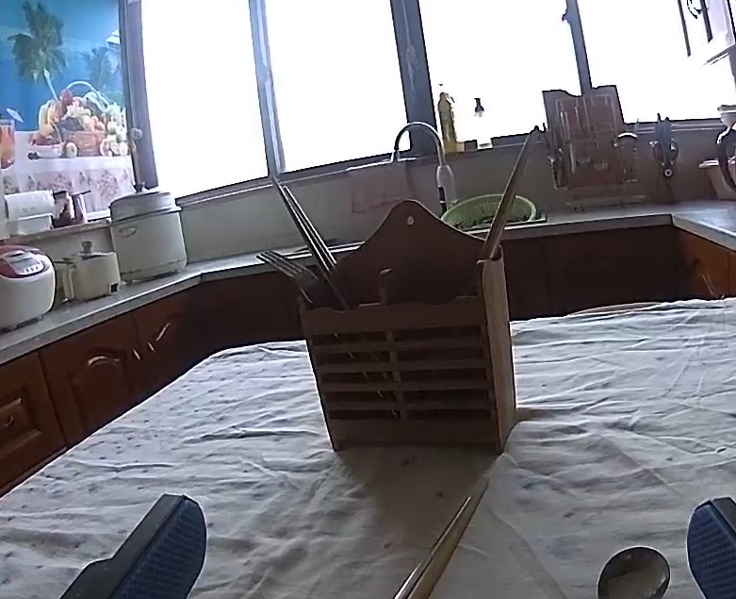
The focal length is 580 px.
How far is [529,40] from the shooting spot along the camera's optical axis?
208.7 centimetres

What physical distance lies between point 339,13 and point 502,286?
2236 mm

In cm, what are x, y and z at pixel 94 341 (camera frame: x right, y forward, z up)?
(-69.1, 134.6, -9.7)

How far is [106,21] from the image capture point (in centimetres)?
234.0

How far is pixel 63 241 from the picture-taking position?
1.932 m

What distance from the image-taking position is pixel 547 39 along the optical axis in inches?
81.35

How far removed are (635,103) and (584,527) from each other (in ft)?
7.004

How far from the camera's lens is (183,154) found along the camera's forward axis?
8.547ft

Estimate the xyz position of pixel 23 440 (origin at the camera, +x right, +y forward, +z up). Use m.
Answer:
(-0.761, 1.077, -0.289)

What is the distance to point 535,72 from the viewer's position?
2100mm

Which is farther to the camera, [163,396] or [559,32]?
[559,32]

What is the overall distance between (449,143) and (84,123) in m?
1.560

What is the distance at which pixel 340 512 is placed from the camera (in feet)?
1.170

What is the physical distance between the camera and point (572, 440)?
392 millimetres

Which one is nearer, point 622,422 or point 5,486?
point 622,422

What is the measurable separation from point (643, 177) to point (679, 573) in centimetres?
176.0

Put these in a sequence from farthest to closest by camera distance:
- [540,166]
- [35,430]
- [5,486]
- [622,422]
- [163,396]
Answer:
[540,166]
[35,430]
[5,486]
[163,396]
[622,422]

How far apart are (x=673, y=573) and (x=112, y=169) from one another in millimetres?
2662

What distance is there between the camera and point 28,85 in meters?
1.901

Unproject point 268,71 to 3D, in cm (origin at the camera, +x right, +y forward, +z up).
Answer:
(-46.0, 241.0, 100.4)

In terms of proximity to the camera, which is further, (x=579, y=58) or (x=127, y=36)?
(x=127, y=36)

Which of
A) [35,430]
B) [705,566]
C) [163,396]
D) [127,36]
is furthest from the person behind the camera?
[127,36]

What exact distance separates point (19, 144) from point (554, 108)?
1.970 meters
